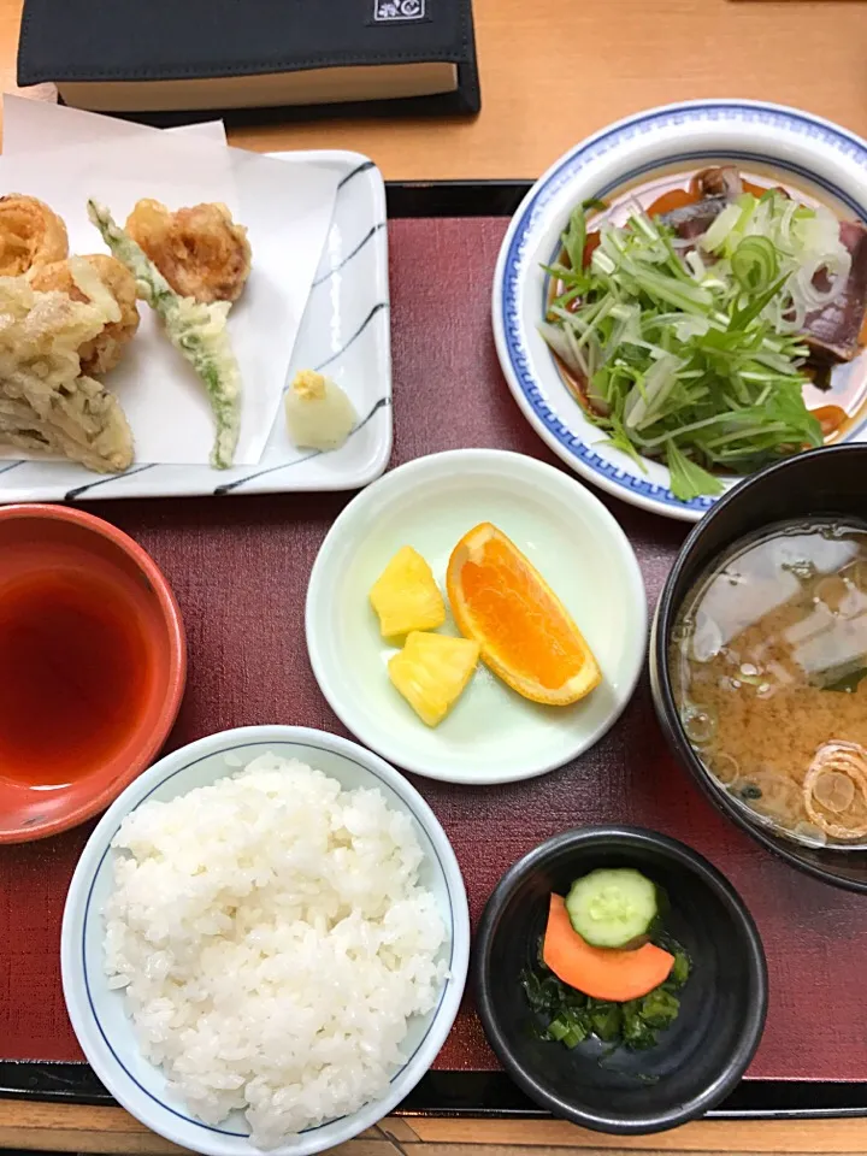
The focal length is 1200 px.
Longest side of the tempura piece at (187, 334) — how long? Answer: About 90 millimetres
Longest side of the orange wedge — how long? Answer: About 62 millimetres
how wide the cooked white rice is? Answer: About 95 millimetres
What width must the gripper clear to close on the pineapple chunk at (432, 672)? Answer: About 25 millimetres
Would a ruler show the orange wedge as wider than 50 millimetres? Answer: No
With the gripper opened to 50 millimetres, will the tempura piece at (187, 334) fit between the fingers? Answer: Yes
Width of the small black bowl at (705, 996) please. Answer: About 88 millimetres
